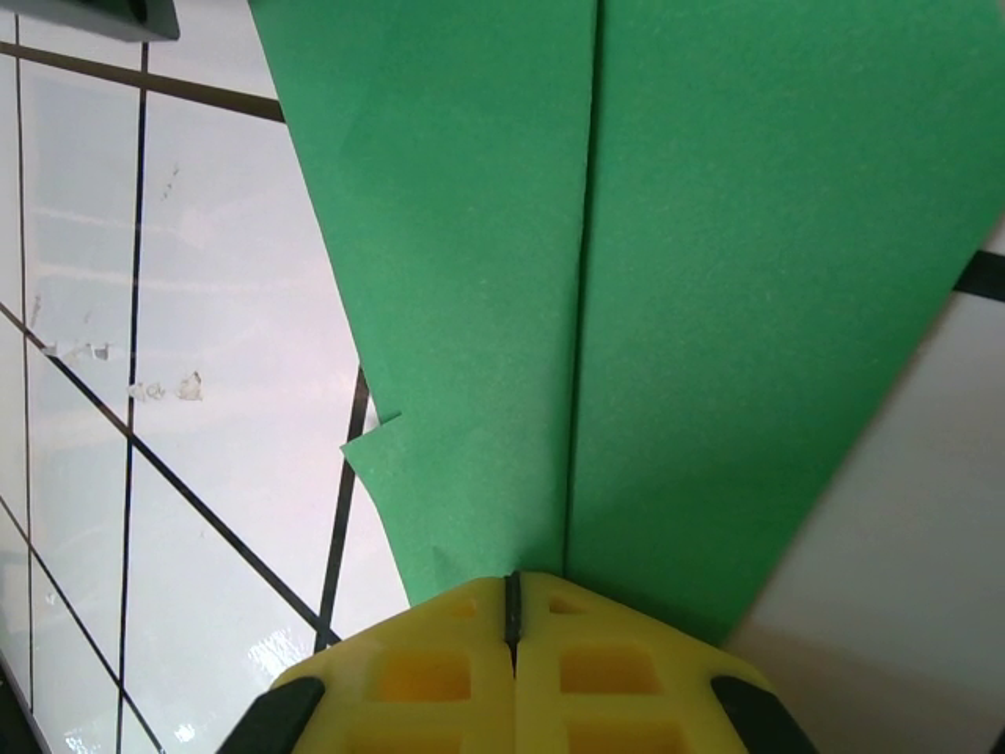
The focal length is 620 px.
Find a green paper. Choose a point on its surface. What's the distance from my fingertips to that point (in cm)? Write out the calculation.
Where the fingertips would meet: pixel (515, 612), depth: about 9.3 cm
Green paper: pixel (801, 168), depth: about 6.4 cm
Forward = object depth - fingertip depth = 6.4 - 9.3 = -2.9 cm
Right of the fingertips: about 2.9 cm
Down from the fingertips: about -5.7 cm
Distance = sqrt(forward^2 + right^2 + down^2) = sqrt((-2.9)^2 + 2.9^2 + (-5.7)^2) = 7.0 cm
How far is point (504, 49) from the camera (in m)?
0.082
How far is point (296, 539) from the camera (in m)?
0.135
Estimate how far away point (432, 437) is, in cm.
10.2
